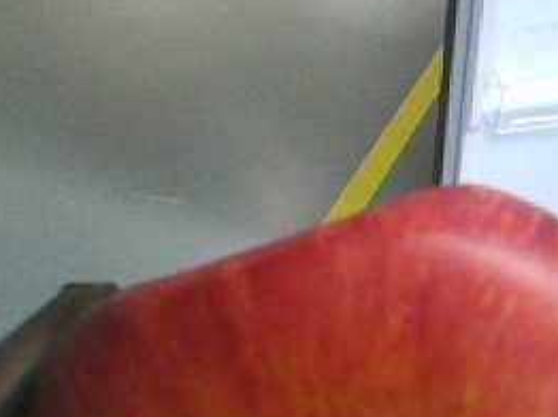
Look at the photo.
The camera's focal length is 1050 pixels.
> Tell me the distance from the camera to pixel (284,69). Use a full sentence.
The camera is separated from pixel (284,69) by 7.1 ft.
> From the camera, how far is pixel (352,375)? Use a full sentence.
Pixel (352,375) lies at roughly 0.3 ft from the camera.
> Which is nearer in depth, pixel (33,403) or pixel (363,160)? Use a full sentence.
Of pixel (363,160) and pixel (33,403), the one nearer the lens is pixel (33,403).
> How far is pixel (45,67) from where the picture was taken? Use a full sentence.
From the lens, pixel (45,67) is about 7.2 ft away.
> Depth of pixel (294,7) from the viewer? Use a full sentence.
The distance from the camera to pixel (294,7) is 7.6 ft.
